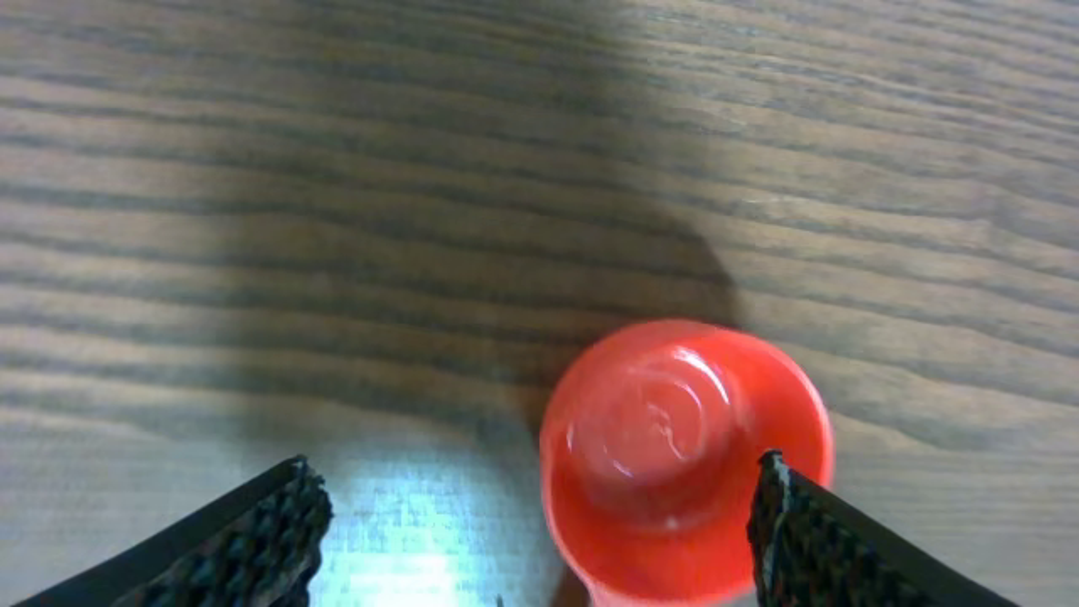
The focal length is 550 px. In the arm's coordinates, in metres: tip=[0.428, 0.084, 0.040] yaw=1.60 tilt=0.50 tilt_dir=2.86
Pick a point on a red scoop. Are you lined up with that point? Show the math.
Red scoop: at (683, 397)
Spot straight below the gripper: (509, 436)
Offset right in the image ~ 0.043 m
Offset up in the image ~ 0.011 m
Image right, in the arm's axes = (cos(yaw), sin(yaw)) = (cos(1.60), sin(1.60)) = (-0.029, 1.000)
Image up, in the arm's axes = (-sin(yaw), cos(yaw)) = (-1.000, -0.029)
Move = offset right * image right + offset up * image up = 0.043 * (-0.029, 1.000) + 0.011 * (-1.000, -0.029) = (-0.012, 0.043) m
New position = tip + move = (0.428, 0.084) + (-0.012, 0.043) = (0.416, 0.127) m
Distance to move = sqrt((-0.012)**2 + 0.043**2) = 0.045 m
Lined up (within 0.02 m)? 0.045 >= 0.02, so no
